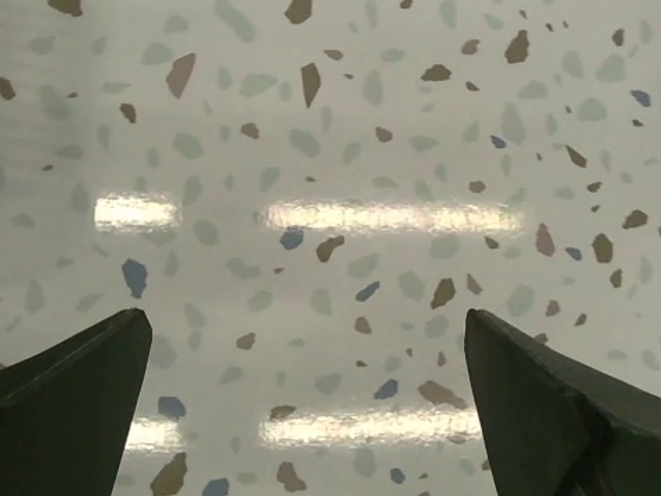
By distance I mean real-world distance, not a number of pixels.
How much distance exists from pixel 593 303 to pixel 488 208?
91mm

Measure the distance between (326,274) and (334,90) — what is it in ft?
0.357

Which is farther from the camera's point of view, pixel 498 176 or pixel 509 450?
pixel 498 176

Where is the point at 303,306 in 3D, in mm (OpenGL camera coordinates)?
(-15, -33, -312)

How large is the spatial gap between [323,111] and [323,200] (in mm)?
53

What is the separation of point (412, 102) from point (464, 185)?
5.9 centimetres

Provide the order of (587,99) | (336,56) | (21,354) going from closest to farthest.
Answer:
(21,354), (336,56), (587,99)

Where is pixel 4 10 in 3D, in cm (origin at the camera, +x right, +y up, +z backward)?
(-17.8, 13.0, -29.2)

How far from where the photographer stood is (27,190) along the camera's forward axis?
29.0 cm

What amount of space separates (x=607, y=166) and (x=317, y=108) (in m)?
0.191

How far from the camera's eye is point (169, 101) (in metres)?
0.304

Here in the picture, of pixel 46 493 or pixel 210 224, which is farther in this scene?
pixel 210 224

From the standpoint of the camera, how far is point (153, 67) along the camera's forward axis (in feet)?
0.996

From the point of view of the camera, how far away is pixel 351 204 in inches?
12.55

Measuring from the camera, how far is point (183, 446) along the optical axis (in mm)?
298

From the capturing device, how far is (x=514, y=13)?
0.341 m

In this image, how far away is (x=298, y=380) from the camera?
0.309 meters

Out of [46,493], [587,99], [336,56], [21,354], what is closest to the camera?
[46,493]

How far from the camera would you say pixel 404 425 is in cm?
31.8

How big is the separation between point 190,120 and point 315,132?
0.071m

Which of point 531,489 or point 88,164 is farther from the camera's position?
point 88,164

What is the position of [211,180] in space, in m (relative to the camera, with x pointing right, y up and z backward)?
(-0.067, 0.038, -0.306)

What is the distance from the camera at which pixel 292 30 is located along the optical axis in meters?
0.317
